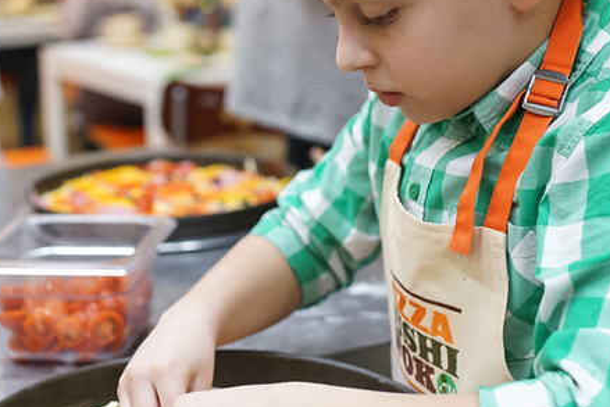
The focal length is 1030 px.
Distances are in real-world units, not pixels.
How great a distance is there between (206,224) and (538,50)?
0.95 metres

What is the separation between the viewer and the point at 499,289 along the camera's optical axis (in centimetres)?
97

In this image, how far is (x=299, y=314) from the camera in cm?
155

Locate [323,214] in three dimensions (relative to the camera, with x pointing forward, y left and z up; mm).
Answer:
(1300, -22, -14)

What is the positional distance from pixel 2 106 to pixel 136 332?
6.09 m

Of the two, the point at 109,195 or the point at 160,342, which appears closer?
the point at 160,342

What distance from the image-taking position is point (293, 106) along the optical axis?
7.03 ft

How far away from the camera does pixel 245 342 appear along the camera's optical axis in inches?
58.0

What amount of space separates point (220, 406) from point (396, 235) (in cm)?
29

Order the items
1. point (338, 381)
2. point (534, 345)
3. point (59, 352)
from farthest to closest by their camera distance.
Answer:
point (59, 352), point (338, 381), point (534, 345)

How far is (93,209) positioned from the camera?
1861 mm

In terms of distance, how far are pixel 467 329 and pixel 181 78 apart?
3.48m

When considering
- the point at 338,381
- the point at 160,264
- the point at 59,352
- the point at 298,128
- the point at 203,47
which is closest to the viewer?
the point at 338,381

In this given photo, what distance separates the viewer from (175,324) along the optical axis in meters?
1.14

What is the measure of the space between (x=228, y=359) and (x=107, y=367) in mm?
143

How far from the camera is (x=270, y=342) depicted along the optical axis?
4.76 feet

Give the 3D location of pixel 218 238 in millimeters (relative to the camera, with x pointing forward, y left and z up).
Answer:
(1848, 155, -62)

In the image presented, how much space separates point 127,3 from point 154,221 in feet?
13.2

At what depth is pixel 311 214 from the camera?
131 cm

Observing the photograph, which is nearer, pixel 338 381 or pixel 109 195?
pixel 338 381

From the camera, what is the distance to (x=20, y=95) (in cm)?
625

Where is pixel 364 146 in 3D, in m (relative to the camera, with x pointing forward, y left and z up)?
(1.28, -0.07, 0.07)
